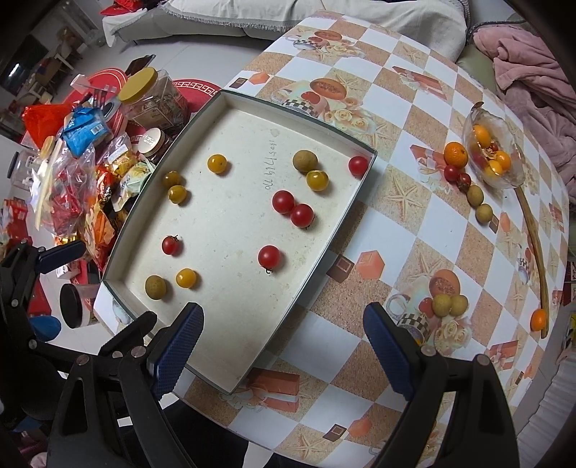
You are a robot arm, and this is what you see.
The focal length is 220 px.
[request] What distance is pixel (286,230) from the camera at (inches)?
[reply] 8.9 in
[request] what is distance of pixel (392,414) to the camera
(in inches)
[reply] 7.5 in
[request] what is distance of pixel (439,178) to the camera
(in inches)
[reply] 8.7 in
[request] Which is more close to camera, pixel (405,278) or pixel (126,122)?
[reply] pixel (405,278)
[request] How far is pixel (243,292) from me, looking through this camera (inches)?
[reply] 8.8 in
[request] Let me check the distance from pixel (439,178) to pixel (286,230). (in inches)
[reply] 8.2 in
